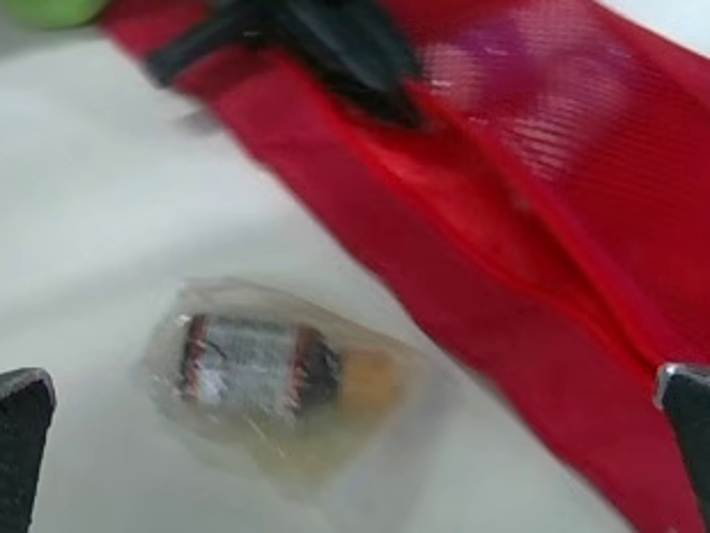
How long is the small bottle at x=265, y=371, measured along its longest visible side? Answer in m. Tell me briefly. The span of the small bottle at x=265, y=371 along its longest direction is 0.065 m.
Please work out how wide the small bottle at x=265, y=371 is. Answer in m. Tell me briefly. The width across the small bottle at x=265, y=371 works out to 0.030 m.
Please report the distance between the lens and the small bottle at x=265, y=371. Answer in m. Tell me briefly. The small bottle at x=265, y=371 sits 0.263 m from the camera.
